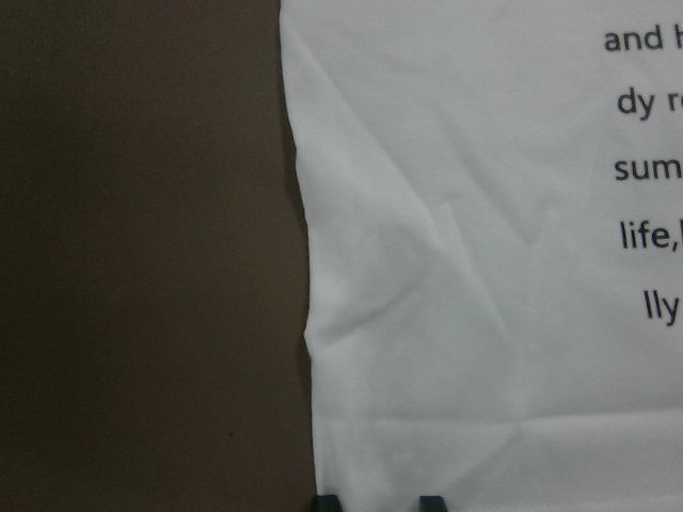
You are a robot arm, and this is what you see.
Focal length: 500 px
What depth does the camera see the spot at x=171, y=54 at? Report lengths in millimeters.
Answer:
Approx. 165 mm.
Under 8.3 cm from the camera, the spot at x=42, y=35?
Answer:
No.
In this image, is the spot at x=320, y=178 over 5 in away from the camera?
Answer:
Yes.
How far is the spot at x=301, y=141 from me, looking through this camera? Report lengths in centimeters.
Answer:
Approx. 16.3 cm.
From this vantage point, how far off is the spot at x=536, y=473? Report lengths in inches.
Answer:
Approx. 6.0 in.
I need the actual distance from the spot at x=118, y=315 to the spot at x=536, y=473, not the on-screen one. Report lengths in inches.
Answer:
Approx. 5.5 in.
